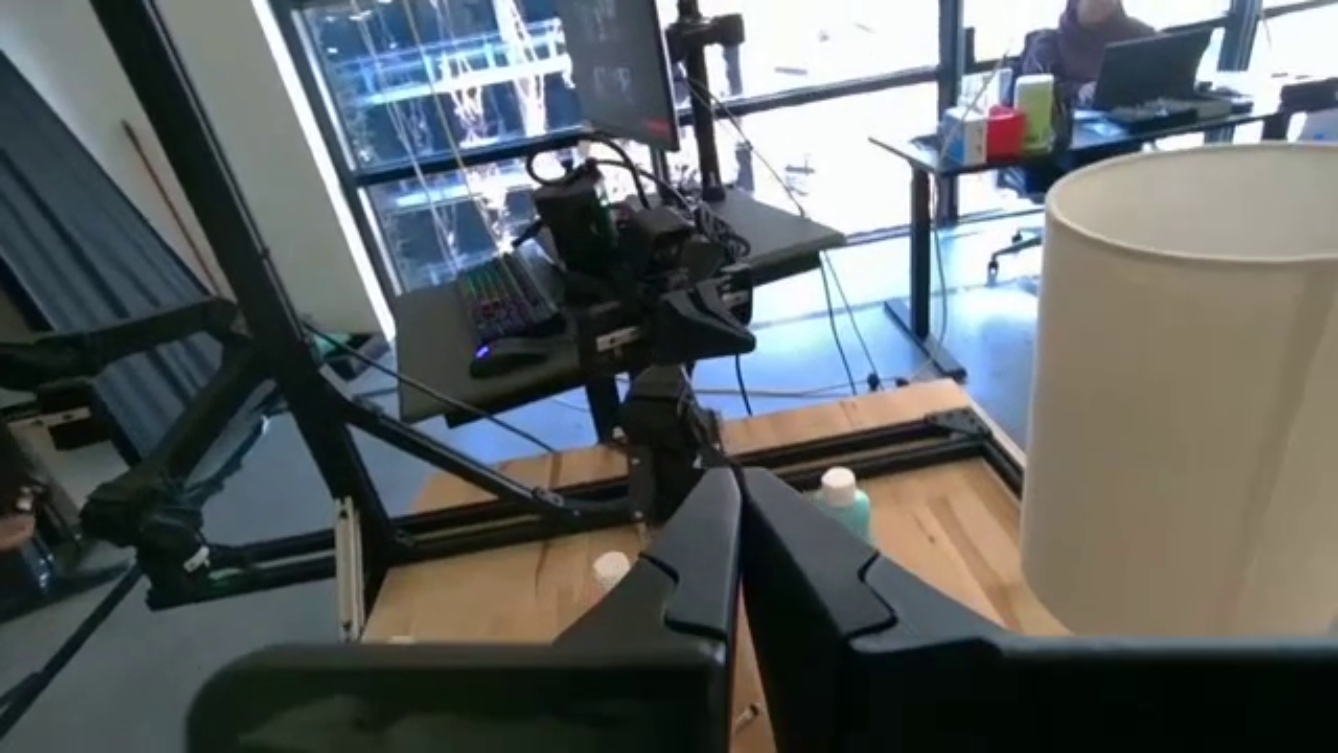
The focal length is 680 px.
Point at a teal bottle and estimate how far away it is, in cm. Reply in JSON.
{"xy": [843, 498], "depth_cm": 56.0}
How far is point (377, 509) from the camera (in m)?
0.765
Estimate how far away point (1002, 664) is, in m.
0.036
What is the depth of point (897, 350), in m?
2.778
